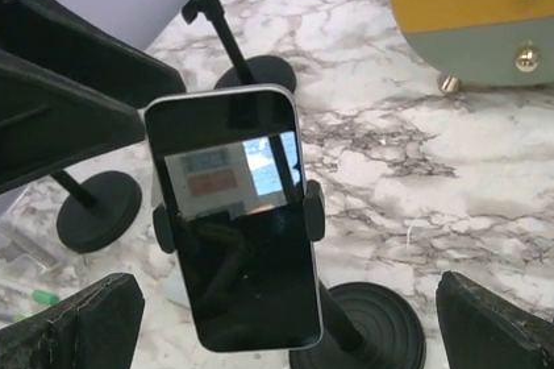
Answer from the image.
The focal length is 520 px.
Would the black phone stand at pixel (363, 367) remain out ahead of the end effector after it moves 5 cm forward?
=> Yes
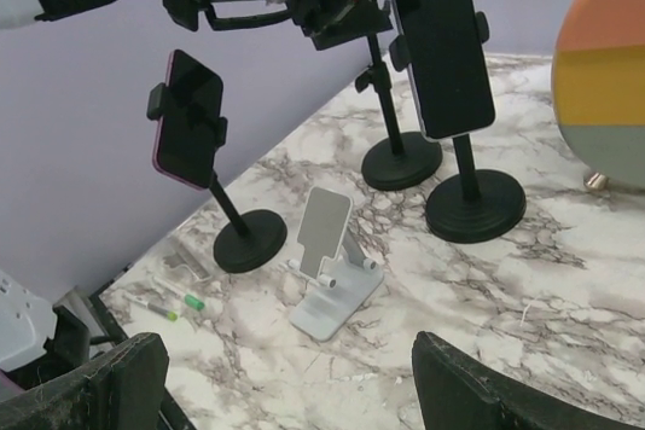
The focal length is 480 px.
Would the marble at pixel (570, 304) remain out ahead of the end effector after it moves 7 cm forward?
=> Yes
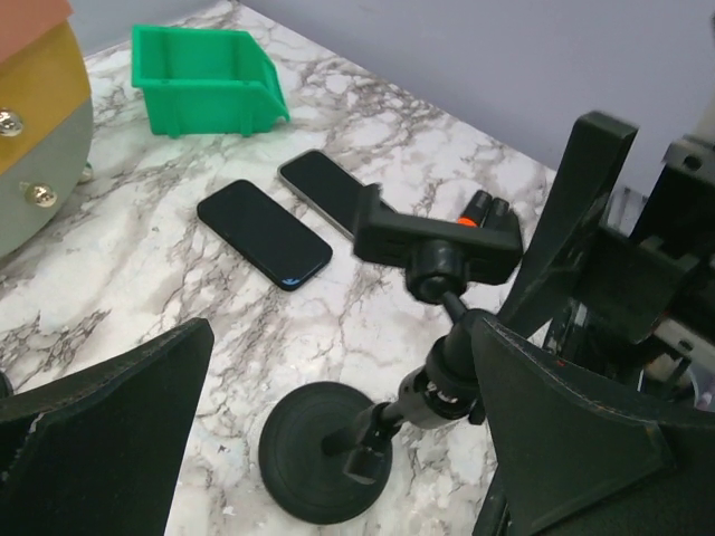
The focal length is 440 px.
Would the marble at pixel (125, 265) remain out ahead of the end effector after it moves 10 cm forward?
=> Yes
